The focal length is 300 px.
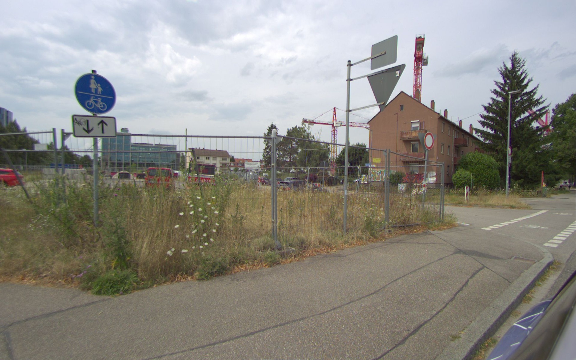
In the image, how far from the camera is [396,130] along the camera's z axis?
1632 inches

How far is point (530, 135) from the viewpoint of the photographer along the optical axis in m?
39.5

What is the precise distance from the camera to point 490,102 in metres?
43.3

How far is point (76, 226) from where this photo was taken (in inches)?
160

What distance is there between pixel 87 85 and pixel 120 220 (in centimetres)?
208

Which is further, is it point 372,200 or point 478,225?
point 478,225

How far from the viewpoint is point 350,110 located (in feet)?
19.9

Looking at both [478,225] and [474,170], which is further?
[474,170]

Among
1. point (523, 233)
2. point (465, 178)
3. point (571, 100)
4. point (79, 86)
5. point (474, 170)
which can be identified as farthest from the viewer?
point (571, 100)

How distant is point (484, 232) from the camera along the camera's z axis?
835cm

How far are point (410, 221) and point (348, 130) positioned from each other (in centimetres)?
352

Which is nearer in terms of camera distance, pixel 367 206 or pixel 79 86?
pixel 79 86

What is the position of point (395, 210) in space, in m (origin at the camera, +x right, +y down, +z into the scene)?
(2.90, 0.85, 7.74)

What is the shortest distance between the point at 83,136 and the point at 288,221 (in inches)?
160

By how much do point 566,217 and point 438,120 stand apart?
89.1 ft

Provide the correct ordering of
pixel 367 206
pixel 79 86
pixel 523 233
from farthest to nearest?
pixel 523 233
pixel 367 206
pixel 79 86

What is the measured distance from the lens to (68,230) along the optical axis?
159 inches

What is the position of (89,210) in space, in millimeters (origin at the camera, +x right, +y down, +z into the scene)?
(-3255, 549, 4971)

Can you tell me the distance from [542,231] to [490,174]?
109 feet

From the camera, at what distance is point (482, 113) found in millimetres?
42714

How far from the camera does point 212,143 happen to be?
16.1 ft

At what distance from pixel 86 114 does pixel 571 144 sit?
61.9m

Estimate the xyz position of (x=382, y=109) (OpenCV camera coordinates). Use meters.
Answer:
(1.79, -1.18, 5.42)
